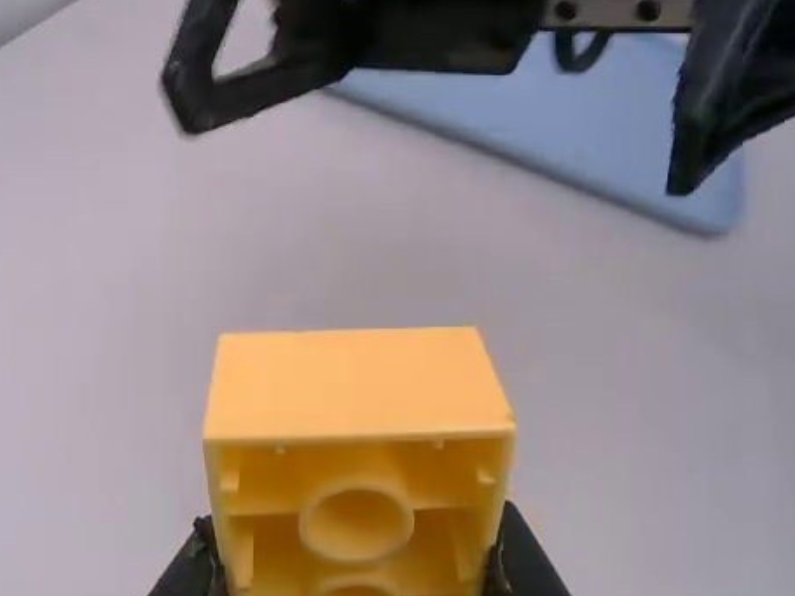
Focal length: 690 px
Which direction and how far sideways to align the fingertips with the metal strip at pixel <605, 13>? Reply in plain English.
The left/right displacement of the metal strip at pixel <605, 13> relative to the tool tip is 7.4 centimeters to the right.
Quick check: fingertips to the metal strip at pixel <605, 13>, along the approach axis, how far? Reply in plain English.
The metal strip at pixel <605, 13> lies ahead of the gripper tips, along the gripper axis, by 11.6 centimeters.
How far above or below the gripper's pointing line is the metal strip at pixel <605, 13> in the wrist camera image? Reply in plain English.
To line the gripper up with the metal strip at pixel <605, 13> in its own frame, it must move 6.4 centimeters up.
